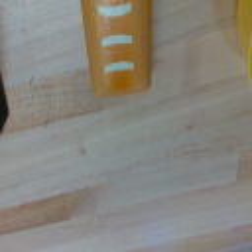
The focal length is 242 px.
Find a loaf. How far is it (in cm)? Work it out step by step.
Position in the image: (122, 46)
Endpoints: (87, 48), (150, 48)
Apparent size = 150 - 87 = 63 px
Real size: about 4.6 cm
Depth = focal length * real size / apparent size = 242 * 4.6 / 63 = 17.7 cm
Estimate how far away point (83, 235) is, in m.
0.324
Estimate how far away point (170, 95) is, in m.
0.226
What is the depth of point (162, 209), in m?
0.309
